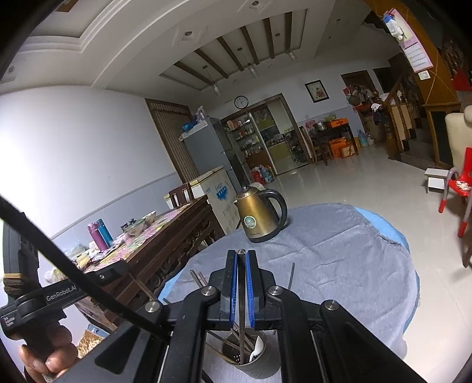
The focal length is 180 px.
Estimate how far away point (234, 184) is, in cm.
319.6
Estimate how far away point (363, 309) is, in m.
0.263
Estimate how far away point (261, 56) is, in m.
2.876
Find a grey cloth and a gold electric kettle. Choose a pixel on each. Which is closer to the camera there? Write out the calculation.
Grey cloth: at (343, 259), depth ~ 42.5 cm
Gold electric kettle: at (261, 222), depth ~ 71.1 cm
Comparison: 42.5 < 71.1
Closer: grey cloth
